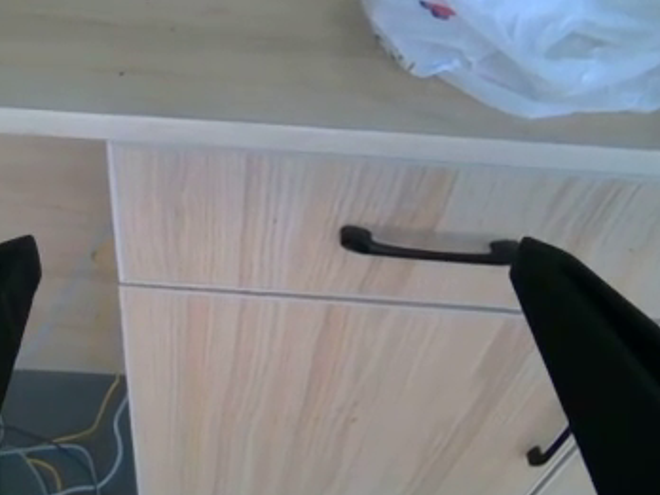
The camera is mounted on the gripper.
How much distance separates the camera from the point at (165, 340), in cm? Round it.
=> The camera is 50 cm from the point at (165, 340).
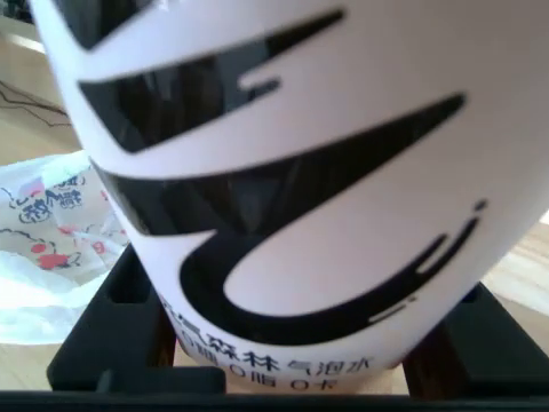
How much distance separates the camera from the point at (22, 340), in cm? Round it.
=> The camera is 31 cm from the point at (22, 340).
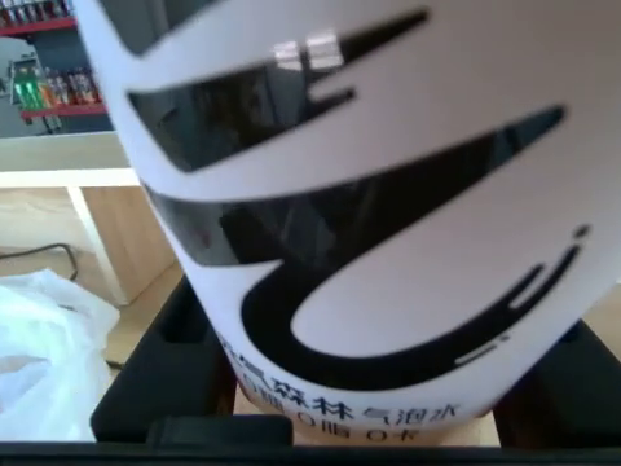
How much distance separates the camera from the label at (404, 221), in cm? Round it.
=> The camera is 5 cm from the label at (404, 221).
